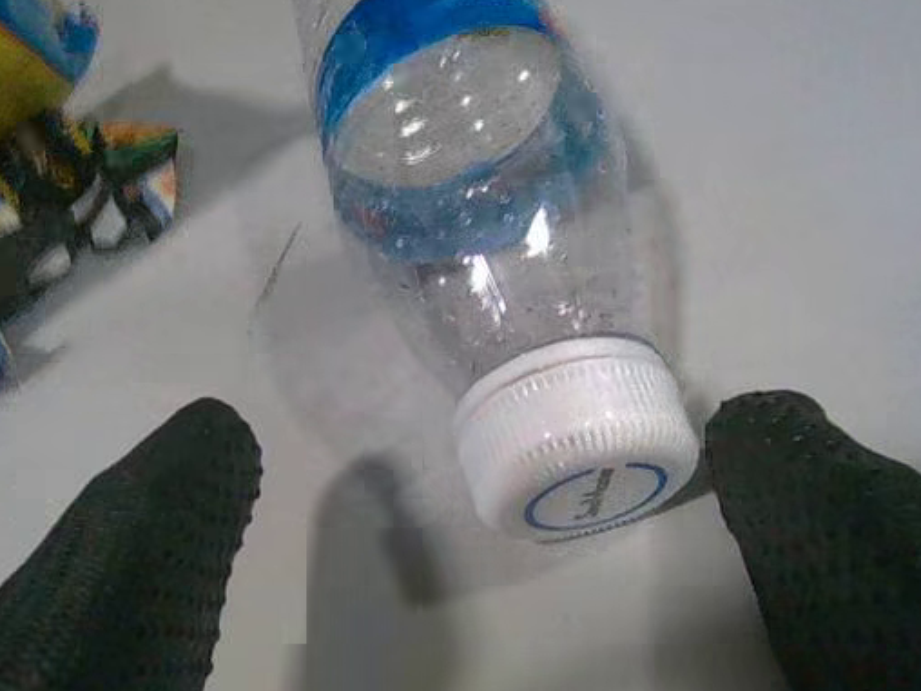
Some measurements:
Looking at the white cap, how wide is it? (in centimetres) Digits only.
2.8

